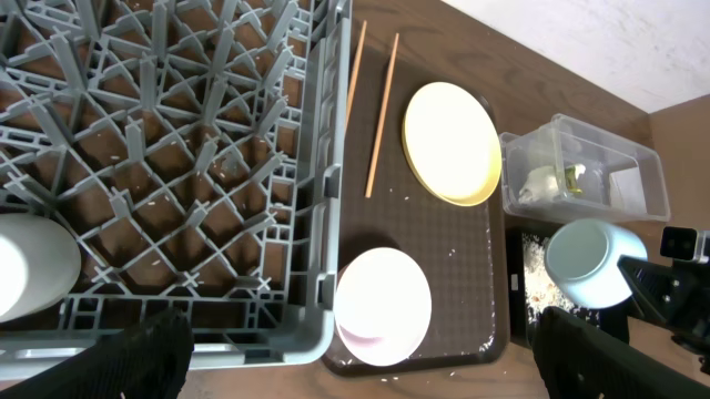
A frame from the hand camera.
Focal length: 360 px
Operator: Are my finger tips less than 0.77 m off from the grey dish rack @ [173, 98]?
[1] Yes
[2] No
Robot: 1
